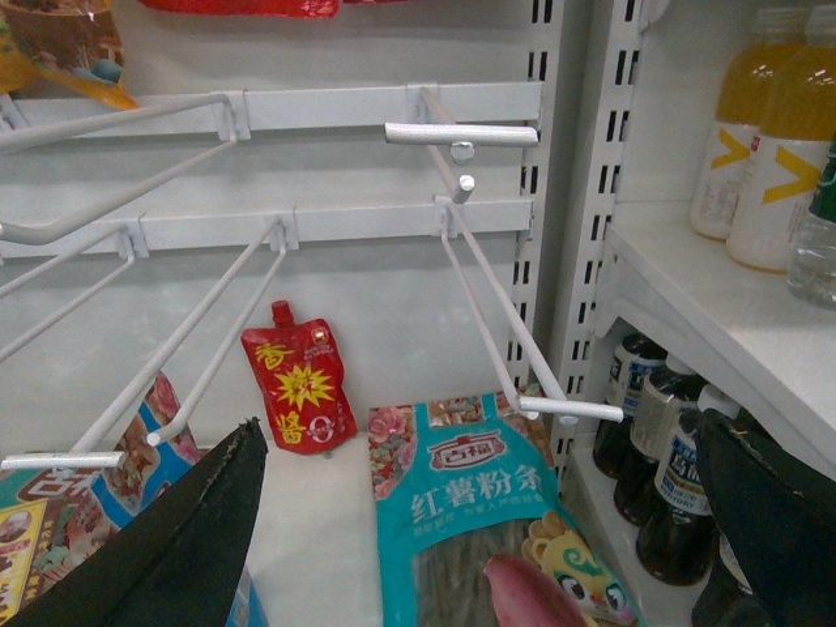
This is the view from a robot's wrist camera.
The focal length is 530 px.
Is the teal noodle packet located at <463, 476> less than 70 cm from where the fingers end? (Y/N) Y
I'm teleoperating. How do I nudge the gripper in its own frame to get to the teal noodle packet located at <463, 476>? right: 2.4 cm, down: 30.2 cm, forward: 28.1 cm
